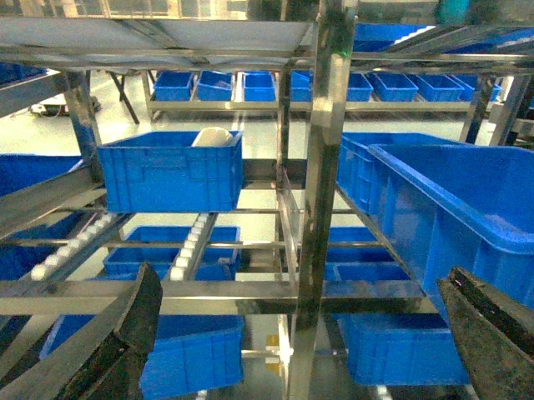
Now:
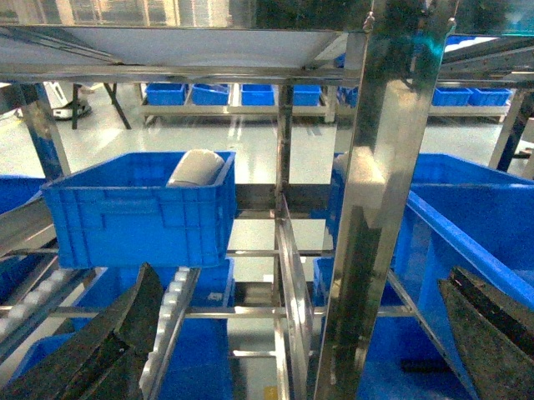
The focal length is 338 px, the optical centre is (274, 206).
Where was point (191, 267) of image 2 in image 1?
[210, 212]
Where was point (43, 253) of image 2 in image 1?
[85, 211]
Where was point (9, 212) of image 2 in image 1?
[58, 177]
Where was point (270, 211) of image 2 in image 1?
[272, 183]
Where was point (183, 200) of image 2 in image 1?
[205, 157]
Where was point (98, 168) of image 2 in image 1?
[131, 140]
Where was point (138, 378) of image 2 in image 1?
on the gripper
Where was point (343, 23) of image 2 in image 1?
[306, 19]
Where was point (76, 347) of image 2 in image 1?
on the gripper
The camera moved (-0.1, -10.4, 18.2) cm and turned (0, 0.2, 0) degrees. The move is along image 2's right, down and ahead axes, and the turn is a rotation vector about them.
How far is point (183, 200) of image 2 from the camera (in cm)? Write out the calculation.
In image 1: (205, 157)
Lens distortion: small
With the camera's turn undone = (205, 157) rotated by (0, -0.2, 0) degrees = (204, 157)
Parallax in y = 157 - 200 = -43 px
Pixels from centre = 157 - 206 = -49 px
Depth = (focal length * move down - pixels from centre * move ahead) / parallax = (338 * (-10.4) - (-49) * 18.2) / (-43) = (-3515.2 - (-891.8)) / (-43) = -2623.4 / (-43) = 61.0 cm
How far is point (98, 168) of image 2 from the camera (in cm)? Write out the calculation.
In image 1: (131, 140)
Lens distortion: small
With the camera's turn undone = (131, 140) rotated by (0, -0.2, 0) degrees = (130, 140)
Parallax in x = 130 - 98 = 32 px
Pixels from centre = 130 - 274 = -144 px
Depth = (focal length * move right - pixels from centre * move ahead) / parallax = (338 * (-0.1) - (-144) * 18.2) / 32 = (-33.8 - (-2620.8)) / 32 = 2587 / 32 = 80.8 cm
